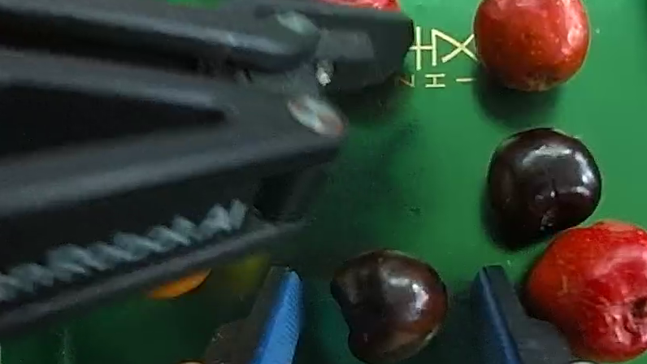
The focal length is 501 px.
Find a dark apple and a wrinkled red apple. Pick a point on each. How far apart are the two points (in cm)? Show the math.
Dark apple: pixel (390, 305), depth ≈ 10.7 cm
Wrinkled red apple: pixel (604, 289), depth ≈ 9.4 cm
Offset in the image plane ≈ 4.5 cm
Depth offset = 10.7 − 9.4 = 1.3 cm
Total distance = √(offset in the image plane² + depth offset²) = √(4.5² + 1.3²) = 4.7 cm
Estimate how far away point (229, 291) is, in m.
0.133
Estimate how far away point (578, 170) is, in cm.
11.3
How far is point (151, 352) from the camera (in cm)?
12.8
